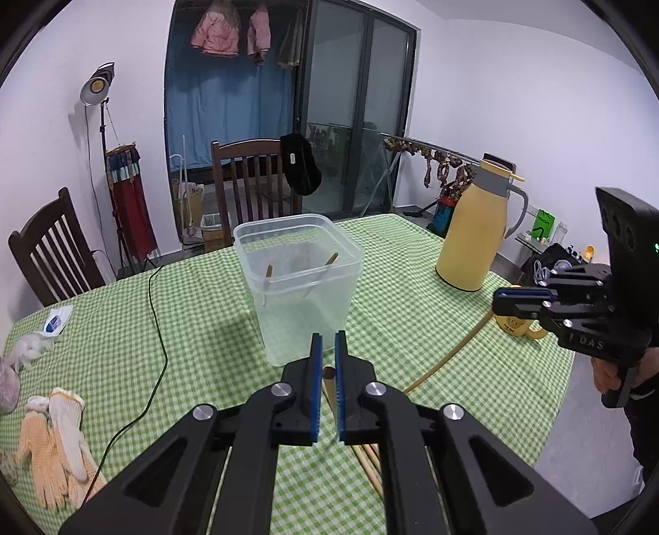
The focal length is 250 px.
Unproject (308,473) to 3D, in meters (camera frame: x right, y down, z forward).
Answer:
(-0.022, 0.240, 0.240)

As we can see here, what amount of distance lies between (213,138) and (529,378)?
10.859 feet

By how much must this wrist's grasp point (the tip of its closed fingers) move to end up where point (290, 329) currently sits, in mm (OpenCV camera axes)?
(-47, 35, 199)

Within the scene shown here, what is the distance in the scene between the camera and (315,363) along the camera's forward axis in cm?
9.9

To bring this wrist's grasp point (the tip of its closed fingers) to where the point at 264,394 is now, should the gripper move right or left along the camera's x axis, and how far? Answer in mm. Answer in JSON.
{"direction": "left", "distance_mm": 20}

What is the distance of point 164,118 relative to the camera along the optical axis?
121.8cm

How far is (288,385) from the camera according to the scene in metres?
0.082

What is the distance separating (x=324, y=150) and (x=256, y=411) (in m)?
2.469

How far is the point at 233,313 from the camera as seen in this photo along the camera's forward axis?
1.470 ft

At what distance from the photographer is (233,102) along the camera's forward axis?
230.8 cm

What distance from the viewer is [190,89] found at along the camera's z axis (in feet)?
6.313

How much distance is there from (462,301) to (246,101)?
122.42 inches

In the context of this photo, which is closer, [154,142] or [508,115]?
[154,142]

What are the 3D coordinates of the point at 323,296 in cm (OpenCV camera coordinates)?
(-0.4, 2.3, 31.5)

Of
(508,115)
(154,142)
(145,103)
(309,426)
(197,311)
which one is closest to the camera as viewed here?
(309,426)

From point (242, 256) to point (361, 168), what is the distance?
2.509 meters

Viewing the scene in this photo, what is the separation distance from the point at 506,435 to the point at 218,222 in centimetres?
194.9

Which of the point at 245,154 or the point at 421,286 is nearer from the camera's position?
the point at 421,286

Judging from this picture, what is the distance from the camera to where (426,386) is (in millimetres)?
351

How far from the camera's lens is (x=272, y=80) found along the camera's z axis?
2.273 meters

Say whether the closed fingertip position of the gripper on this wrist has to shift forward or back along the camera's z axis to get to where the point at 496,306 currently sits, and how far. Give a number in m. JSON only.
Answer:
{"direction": "forward", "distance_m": 0.042}

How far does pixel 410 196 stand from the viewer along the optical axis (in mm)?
2915

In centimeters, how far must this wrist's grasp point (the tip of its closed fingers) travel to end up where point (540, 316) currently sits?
16.3

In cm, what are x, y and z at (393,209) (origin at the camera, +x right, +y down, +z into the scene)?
(80.2, -81.9, 290.1)

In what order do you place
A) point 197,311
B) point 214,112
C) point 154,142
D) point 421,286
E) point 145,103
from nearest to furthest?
point 197,311 → point 421,286 → point 145,103 → point 154,142 → point 214,112

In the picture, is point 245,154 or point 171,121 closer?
point 245,154

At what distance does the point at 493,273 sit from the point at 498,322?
9.13 inches
